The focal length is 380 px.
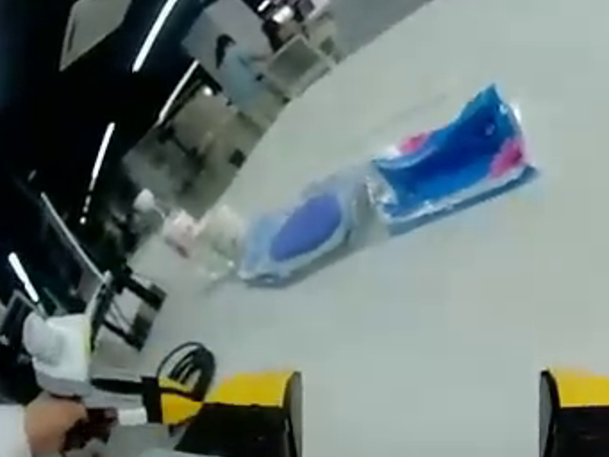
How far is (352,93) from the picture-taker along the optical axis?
0.69 metres

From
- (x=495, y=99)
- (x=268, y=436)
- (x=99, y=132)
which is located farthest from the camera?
(x=99, y=132)

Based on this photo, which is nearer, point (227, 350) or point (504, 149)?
point (504, 149)

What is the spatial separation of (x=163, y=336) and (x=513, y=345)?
0.67m

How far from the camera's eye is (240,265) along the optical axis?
51.1 cm

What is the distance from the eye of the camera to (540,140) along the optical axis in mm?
221

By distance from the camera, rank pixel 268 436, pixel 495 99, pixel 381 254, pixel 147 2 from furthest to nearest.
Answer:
pixel 147 2 → pixel 381 254 → pixel 495 99 → pixel 268 436

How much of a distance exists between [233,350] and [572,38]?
47.7cm

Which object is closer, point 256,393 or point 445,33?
point 256,393

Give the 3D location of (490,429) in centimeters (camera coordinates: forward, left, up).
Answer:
(13.9, -7.7, -9.4)

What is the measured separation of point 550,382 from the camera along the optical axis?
3.14 inches

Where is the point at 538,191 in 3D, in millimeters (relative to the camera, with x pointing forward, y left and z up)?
(197, -141, 22)

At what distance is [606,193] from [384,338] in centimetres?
16.2

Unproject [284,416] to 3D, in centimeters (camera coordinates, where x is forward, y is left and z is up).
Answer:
(8.3, 0.7, -4.5)

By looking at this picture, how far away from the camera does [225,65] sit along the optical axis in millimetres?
3582

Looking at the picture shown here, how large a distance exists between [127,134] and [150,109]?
19.95 inches

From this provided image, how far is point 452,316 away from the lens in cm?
19.9

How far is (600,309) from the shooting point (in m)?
0.13

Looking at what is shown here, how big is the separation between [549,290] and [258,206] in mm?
556

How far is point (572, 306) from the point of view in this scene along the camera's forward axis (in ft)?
0.46

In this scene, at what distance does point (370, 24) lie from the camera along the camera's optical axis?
1.10 m

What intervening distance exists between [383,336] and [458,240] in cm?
8.1
